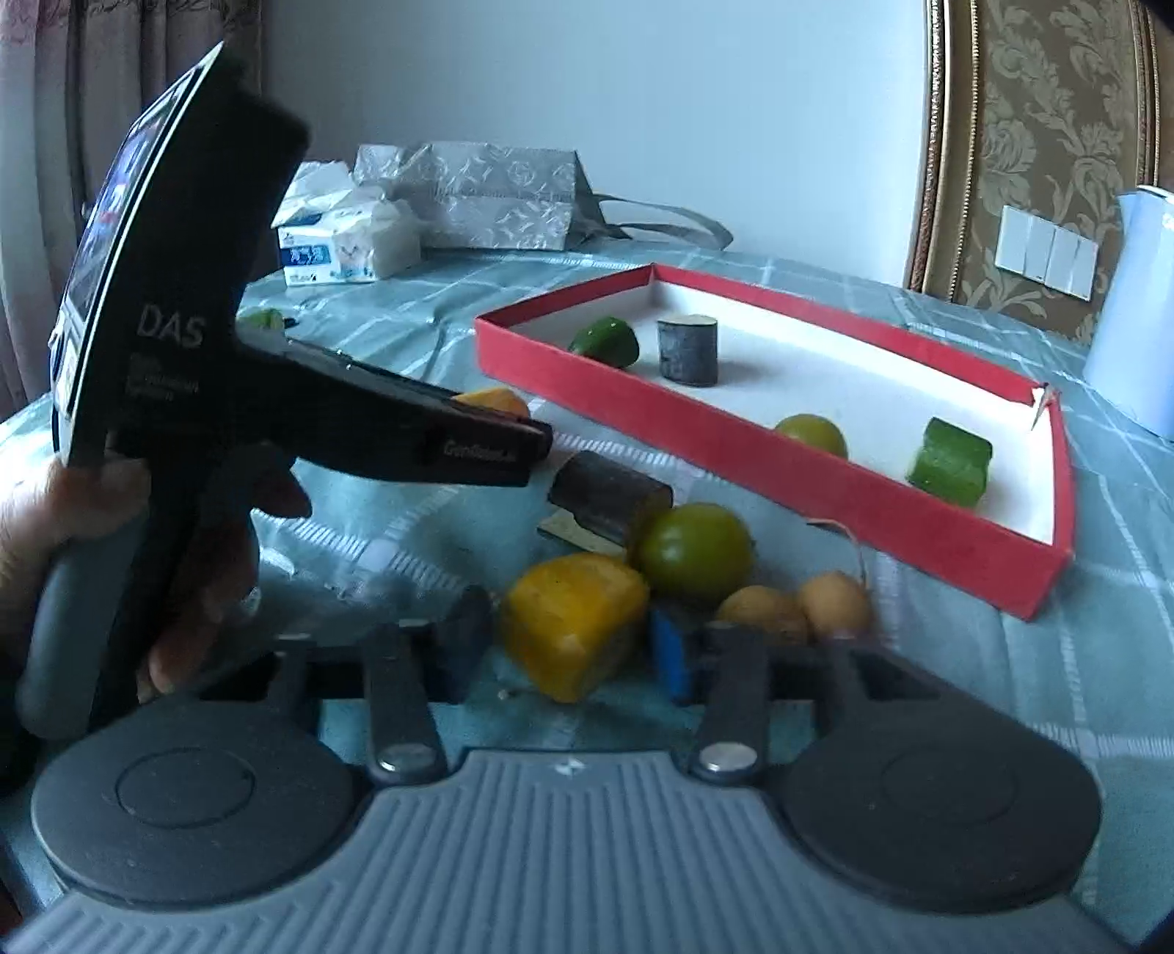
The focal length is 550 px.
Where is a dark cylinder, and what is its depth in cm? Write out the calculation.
Pixel: (687, 336)
Edges: (687, 315), (688, 384)
Span in pixels = √((688 − 687)² + (384 − 315)²) = 69 px
Real span ≈ 3.9 cm
Depth = focal length × real span / span in pixels = 550 × 3.9 / 69 = 31.1 cm
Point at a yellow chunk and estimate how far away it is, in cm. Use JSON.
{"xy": [572, 617], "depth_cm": 12.0}
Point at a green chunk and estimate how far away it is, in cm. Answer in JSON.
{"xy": [952, 461], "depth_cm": 19.5}
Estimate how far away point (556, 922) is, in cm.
3.4
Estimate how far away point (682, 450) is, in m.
0.241
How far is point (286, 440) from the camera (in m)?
0.114
